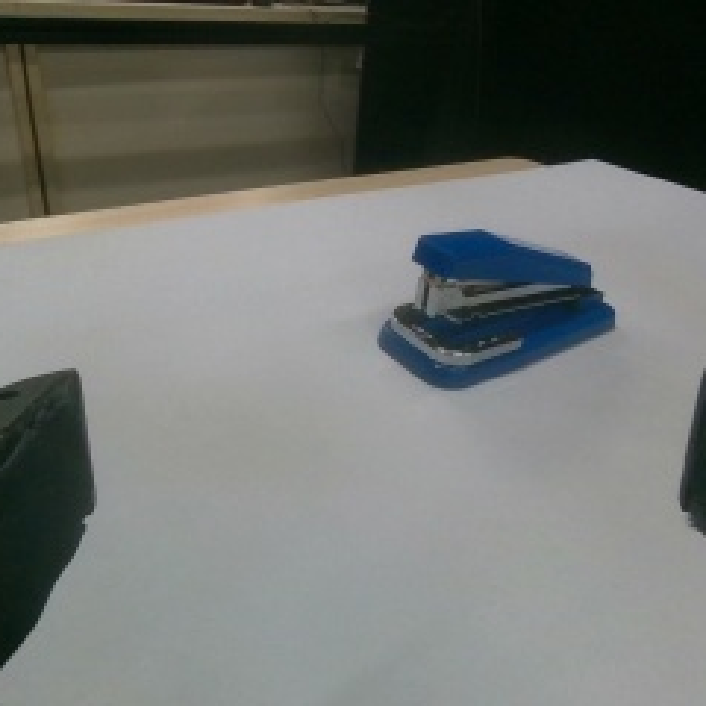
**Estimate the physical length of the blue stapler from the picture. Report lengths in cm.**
11.0 centimetres

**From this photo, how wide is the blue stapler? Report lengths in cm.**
7.0 centimetres

